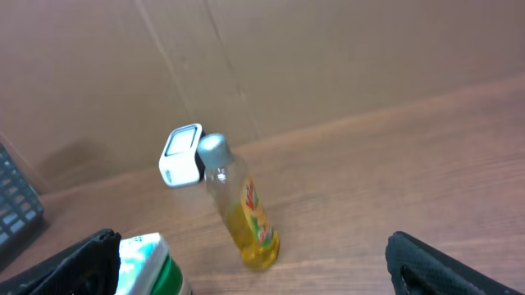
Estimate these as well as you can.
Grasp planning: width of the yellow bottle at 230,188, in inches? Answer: 1.8 inches
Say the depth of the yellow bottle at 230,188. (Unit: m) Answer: 0.278 meters
